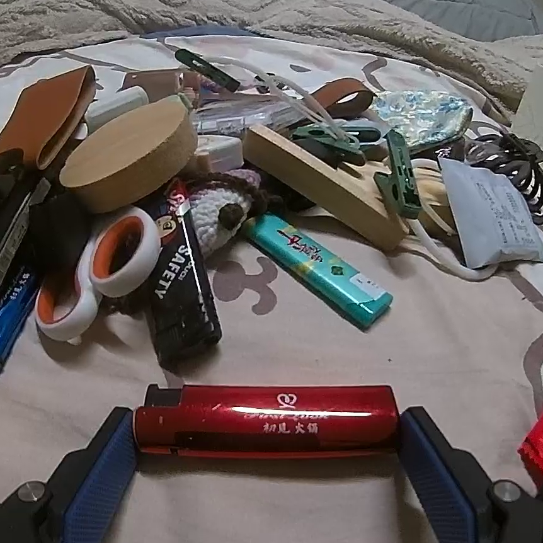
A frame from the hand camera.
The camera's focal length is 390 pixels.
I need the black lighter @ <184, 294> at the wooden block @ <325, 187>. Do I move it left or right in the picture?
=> right
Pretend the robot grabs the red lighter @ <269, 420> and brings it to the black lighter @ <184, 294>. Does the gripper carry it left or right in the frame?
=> left
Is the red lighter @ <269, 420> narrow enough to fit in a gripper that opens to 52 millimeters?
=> yes
